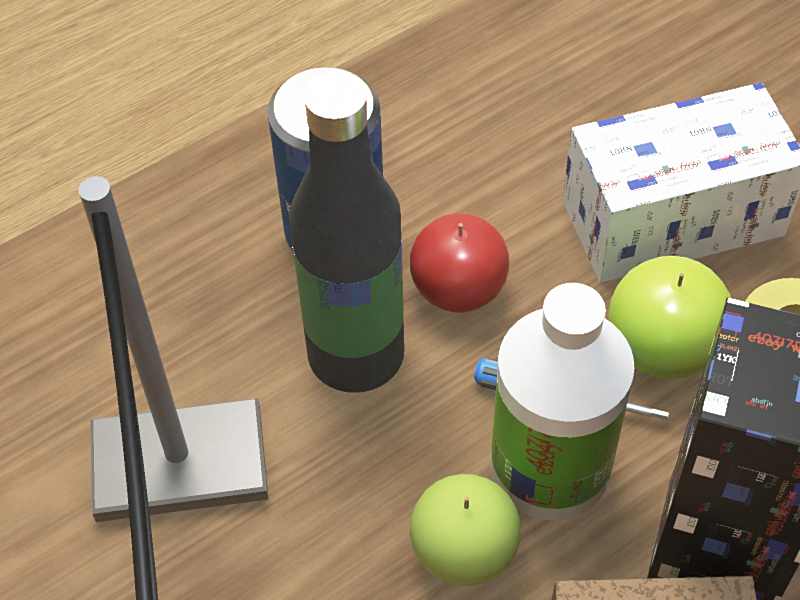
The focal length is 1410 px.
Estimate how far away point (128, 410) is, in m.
0.628
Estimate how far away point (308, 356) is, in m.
0.856
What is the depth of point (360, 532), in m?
0.801
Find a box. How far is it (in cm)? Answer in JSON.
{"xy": [682, 180], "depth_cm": 84.6}
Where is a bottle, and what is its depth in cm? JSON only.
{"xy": [347, 244], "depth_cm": 73.3}
